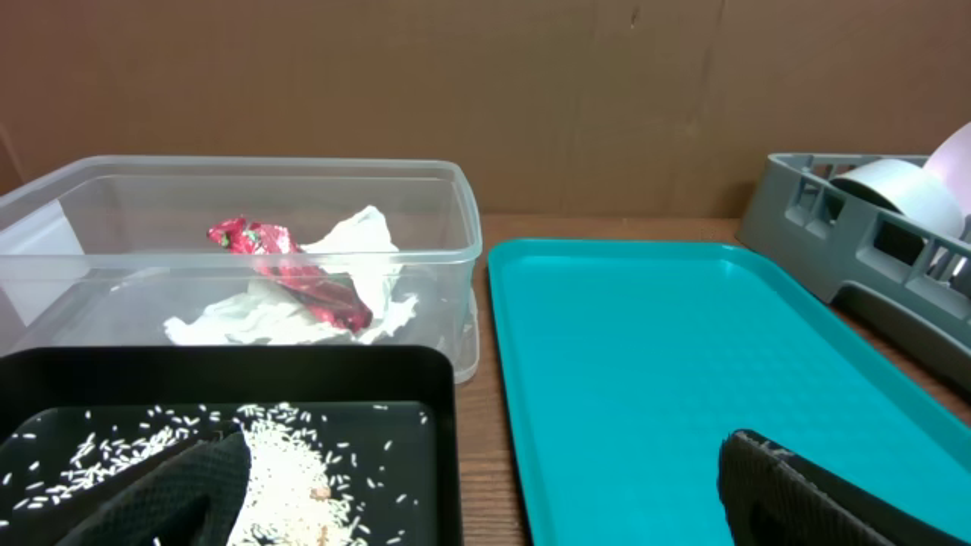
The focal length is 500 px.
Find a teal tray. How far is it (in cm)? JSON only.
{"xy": [672, 348], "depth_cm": 40.1}
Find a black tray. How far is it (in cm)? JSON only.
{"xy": [349, 378], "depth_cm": 32.4}
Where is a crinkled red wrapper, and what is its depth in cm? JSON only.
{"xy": [325, 293], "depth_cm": 30.2}
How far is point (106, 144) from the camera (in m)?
0.546
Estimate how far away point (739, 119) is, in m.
0.595
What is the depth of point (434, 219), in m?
0.465
